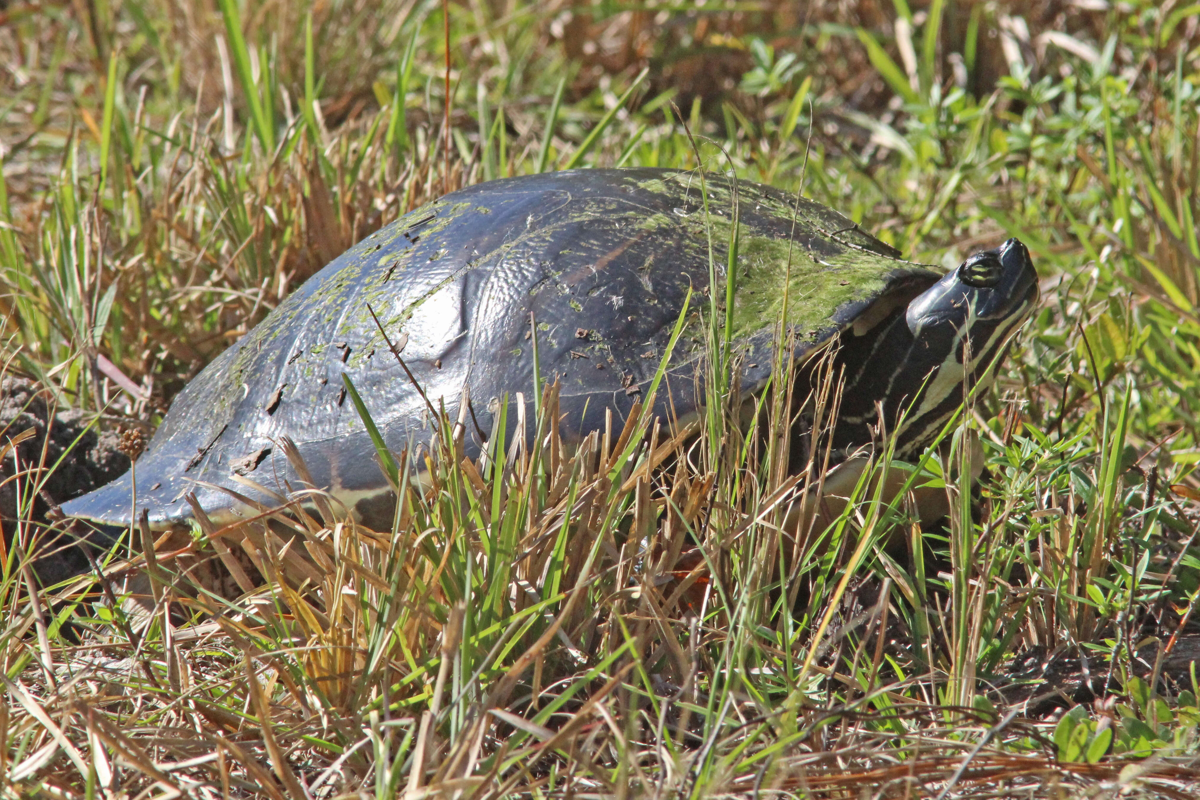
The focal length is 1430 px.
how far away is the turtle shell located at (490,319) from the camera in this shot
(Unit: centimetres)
46.2
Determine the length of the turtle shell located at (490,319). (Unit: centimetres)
27.5
